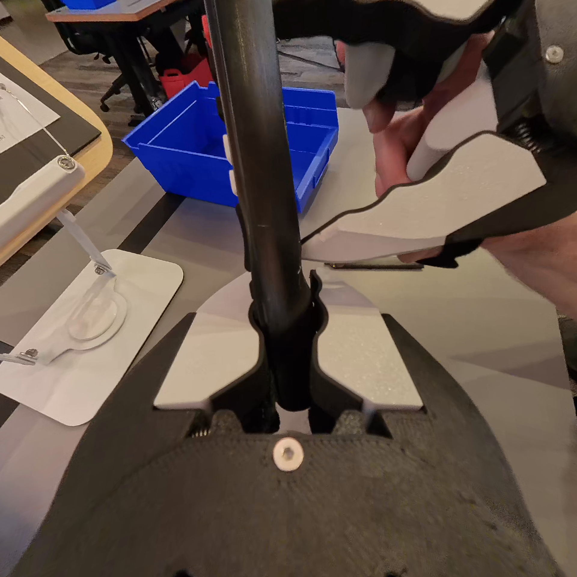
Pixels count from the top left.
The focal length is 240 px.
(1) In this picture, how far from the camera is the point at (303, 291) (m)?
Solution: 0.089 metres
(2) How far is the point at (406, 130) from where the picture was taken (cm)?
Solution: 14.6 centimetres
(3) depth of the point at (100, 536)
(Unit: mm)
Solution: 39 millimetres
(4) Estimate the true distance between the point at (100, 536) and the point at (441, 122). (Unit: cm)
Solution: 18.0 centimetres
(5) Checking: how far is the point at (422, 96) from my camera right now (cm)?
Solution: 12.7 centimetres
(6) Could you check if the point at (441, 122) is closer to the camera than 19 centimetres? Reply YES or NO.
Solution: YES
